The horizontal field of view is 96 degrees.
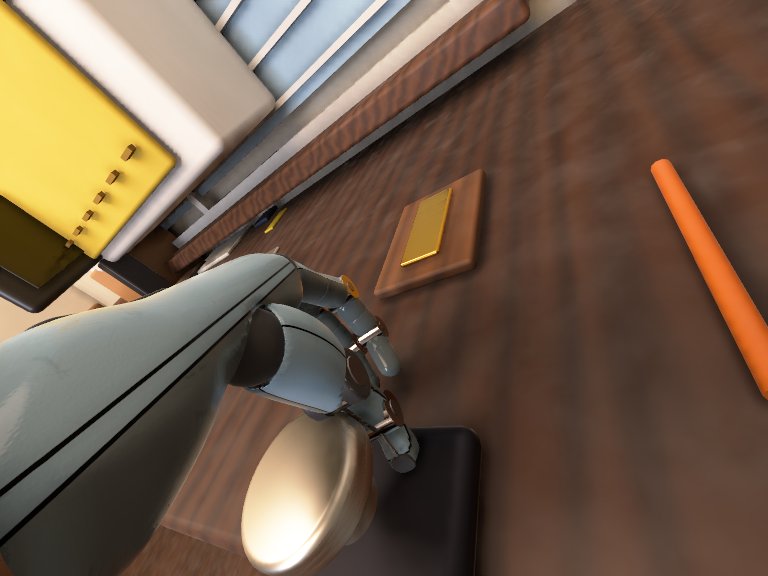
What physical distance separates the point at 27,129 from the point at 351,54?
655 millimetres

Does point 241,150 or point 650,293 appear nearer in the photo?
point 650,293

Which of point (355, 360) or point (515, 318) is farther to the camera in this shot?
point (515, 318)

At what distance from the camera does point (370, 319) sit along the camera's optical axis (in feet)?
0.69

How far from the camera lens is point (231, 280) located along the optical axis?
0.10 meters

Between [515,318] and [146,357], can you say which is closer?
[146,357]

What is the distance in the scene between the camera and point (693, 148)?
0.688 feet

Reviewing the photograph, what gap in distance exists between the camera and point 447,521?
0.14 meters

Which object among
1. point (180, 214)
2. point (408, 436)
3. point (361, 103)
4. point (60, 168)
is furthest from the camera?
point (180, 214)

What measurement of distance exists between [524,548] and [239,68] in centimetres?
87.3

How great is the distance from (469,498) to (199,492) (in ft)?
0.86

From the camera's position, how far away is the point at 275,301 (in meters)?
0.12

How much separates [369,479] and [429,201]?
28.4 centimetres

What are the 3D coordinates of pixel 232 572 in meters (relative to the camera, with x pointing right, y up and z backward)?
(-0.543, -1.019, -1.233)

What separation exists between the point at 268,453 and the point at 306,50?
78.2 centimetres

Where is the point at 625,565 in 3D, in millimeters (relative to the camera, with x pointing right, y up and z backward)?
(80, -92, -114)

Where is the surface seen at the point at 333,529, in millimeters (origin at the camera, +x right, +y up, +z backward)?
(-16, -78, -112)

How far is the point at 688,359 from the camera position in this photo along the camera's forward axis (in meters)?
0.14

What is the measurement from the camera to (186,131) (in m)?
0.62

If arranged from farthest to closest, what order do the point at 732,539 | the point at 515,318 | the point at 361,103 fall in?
the point at 361,103
the point at 515,318
the point at 732,539

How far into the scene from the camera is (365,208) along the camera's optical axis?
52.4 cm

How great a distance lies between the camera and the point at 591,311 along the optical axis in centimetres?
18.1

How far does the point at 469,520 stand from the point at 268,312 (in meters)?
0.12
